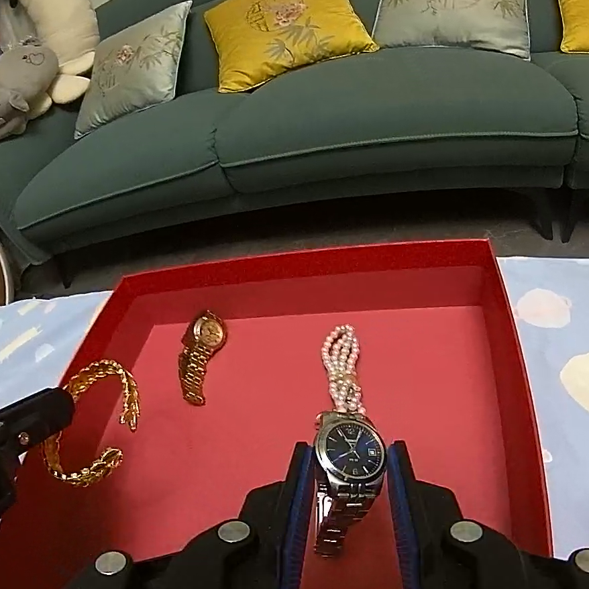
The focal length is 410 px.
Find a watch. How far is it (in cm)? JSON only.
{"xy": [349, 450], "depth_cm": 11.8}
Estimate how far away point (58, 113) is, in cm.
94.6
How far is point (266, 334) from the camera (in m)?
0.258
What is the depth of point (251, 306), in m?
0.262
